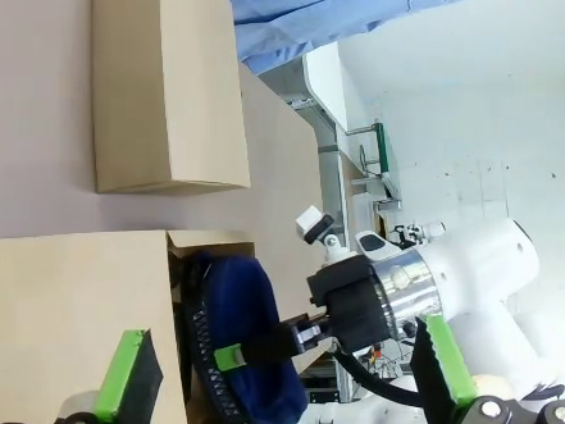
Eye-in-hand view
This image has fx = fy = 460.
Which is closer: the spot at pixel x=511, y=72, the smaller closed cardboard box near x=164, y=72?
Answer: The smaller closed cardboard box near x=164, y=72
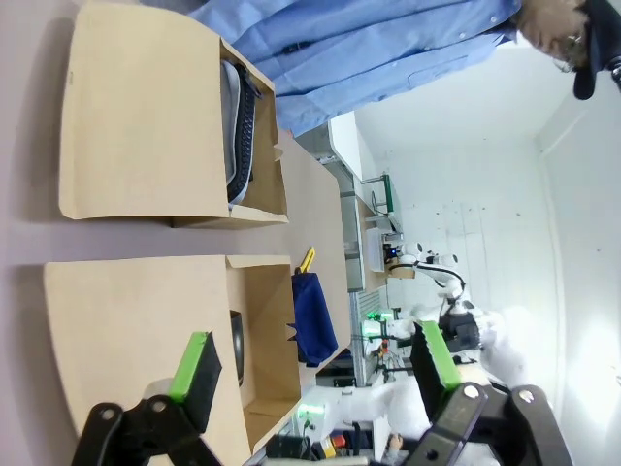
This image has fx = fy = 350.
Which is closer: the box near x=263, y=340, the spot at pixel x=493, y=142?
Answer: The box near x=263, y=340
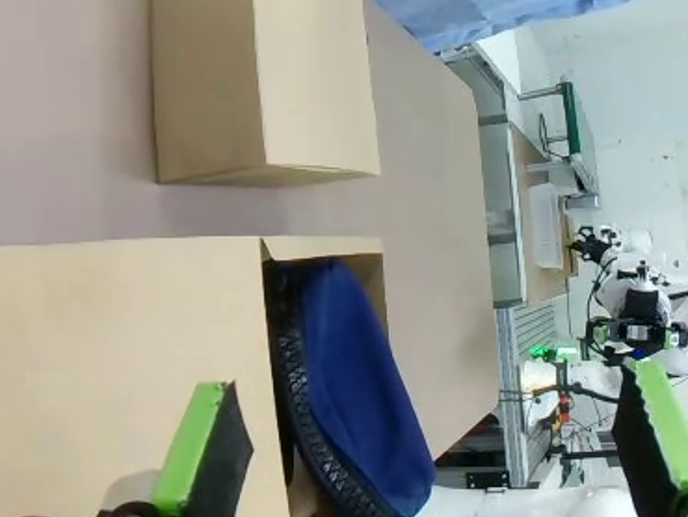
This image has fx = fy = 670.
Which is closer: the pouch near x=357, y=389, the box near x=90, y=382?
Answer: The box
